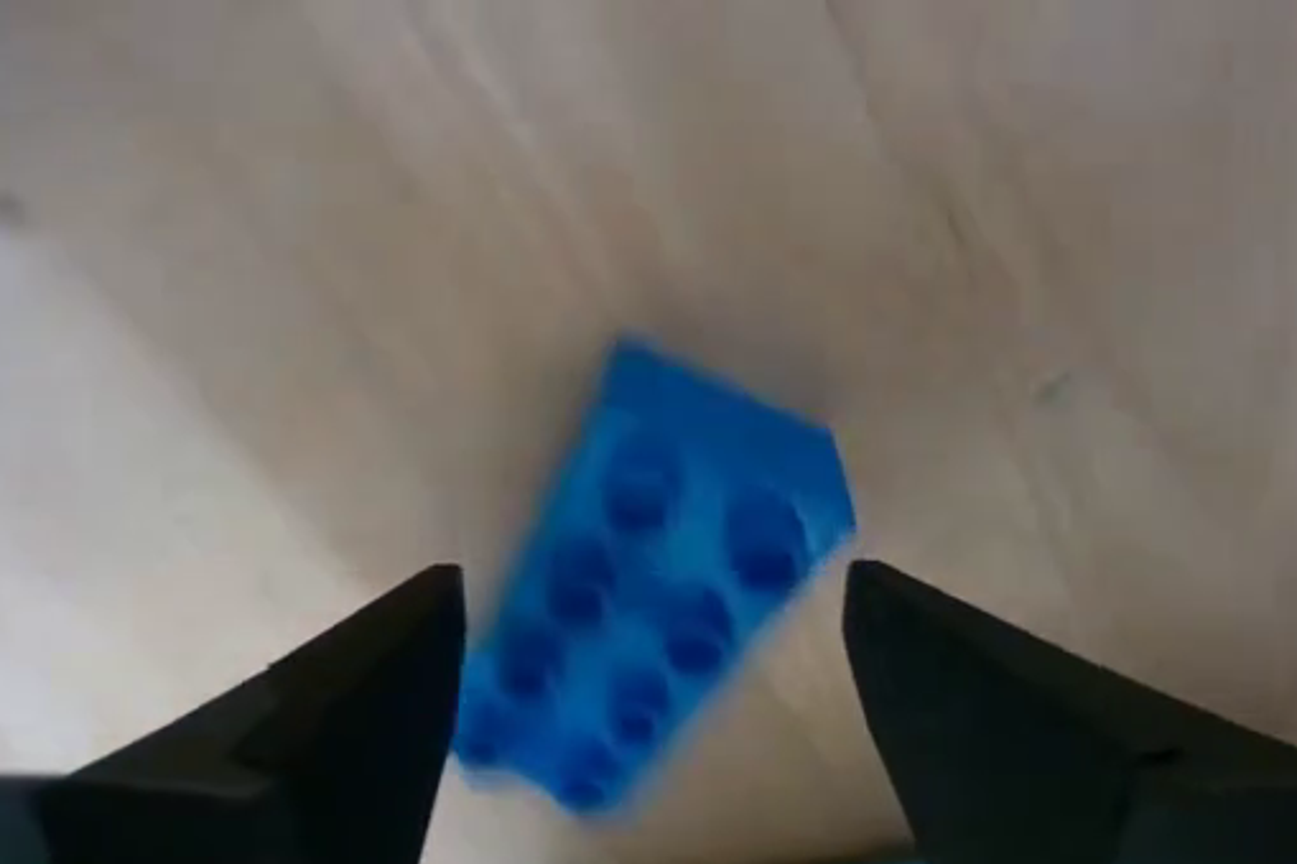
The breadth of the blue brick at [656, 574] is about 3.0 cm.
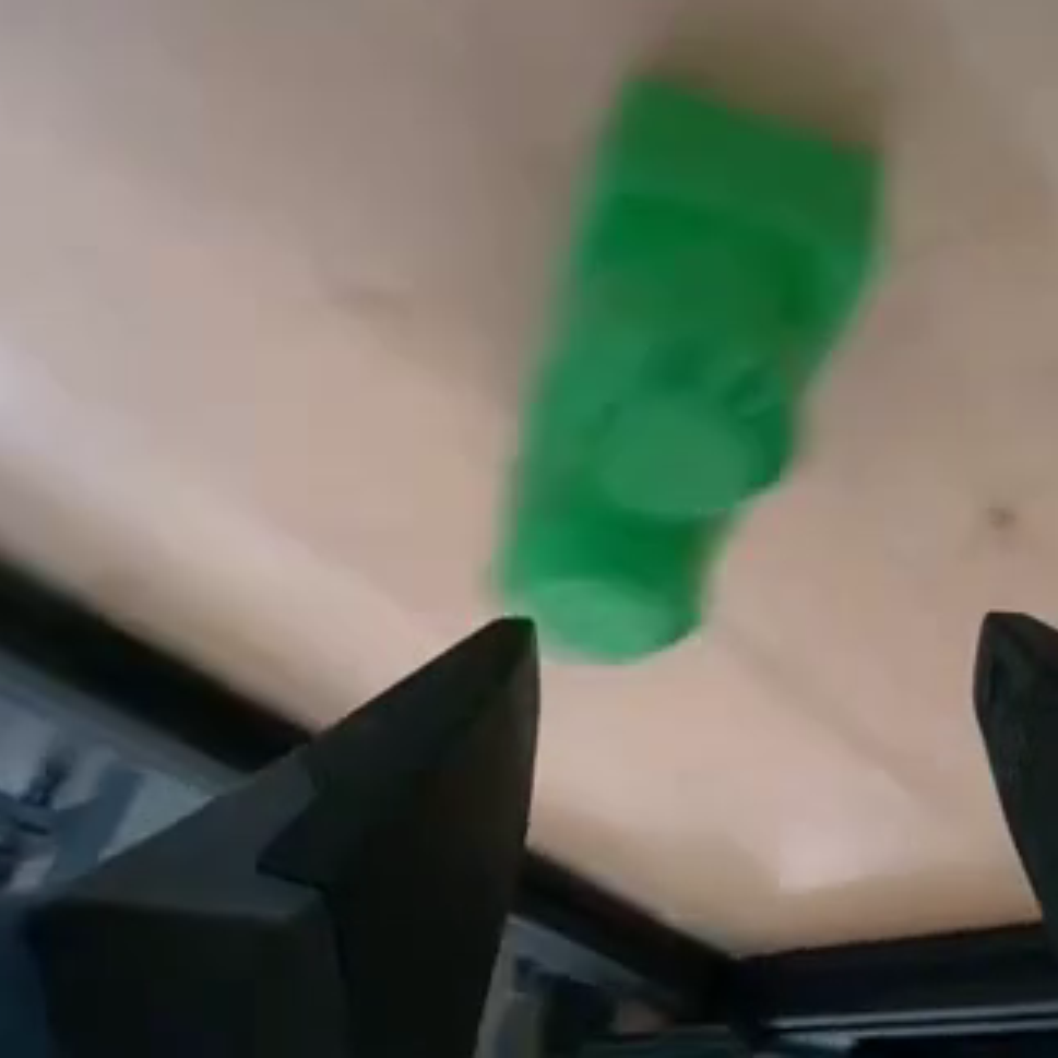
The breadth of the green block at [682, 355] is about 2.6 cm.
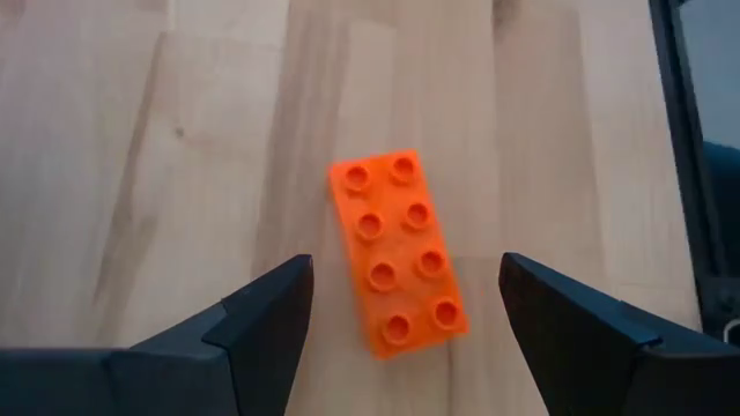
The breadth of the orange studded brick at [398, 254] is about 2.9 cm.
